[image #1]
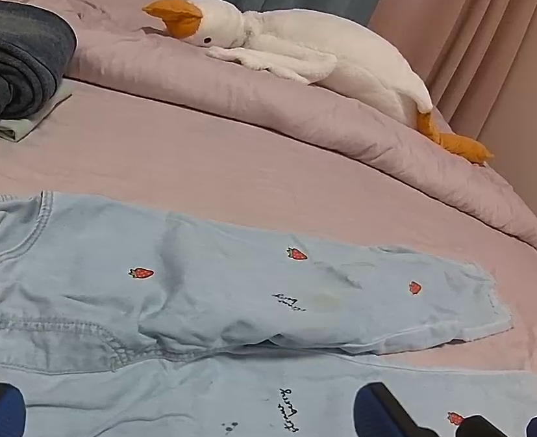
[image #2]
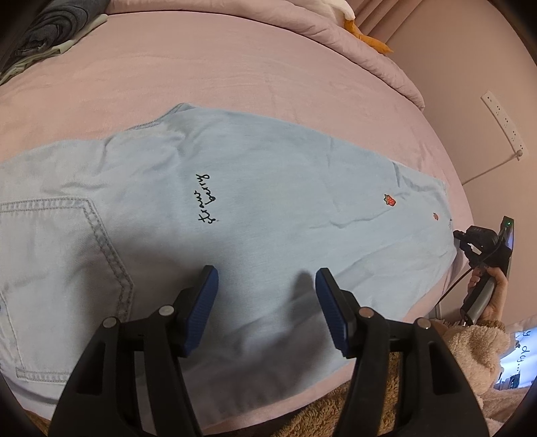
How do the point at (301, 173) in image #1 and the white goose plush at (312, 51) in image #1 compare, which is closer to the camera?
Closer: the point at (301, 173) in image #1
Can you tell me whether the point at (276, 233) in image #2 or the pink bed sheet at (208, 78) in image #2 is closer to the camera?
The point at (276, 233) in image #2 is nearer.
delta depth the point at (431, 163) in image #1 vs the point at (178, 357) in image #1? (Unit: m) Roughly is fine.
The gap is 0.55 m.
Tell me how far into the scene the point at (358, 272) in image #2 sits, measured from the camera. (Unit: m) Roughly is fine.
Roughly 0.15 m from the viewpoint.
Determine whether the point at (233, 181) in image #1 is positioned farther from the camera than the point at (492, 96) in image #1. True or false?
false
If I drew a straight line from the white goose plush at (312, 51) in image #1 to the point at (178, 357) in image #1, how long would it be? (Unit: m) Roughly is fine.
0.75 m
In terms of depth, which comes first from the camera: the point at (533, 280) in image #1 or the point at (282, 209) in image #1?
That's the point at (282, 209) in image #1.
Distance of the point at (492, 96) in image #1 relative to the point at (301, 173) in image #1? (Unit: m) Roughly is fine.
Estimated: 1.49 m.
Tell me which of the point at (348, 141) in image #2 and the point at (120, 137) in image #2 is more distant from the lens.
Looks like the point at (348, 141) in image #2.
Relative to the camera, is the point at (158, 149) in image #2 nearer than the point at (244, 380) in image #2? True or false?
false
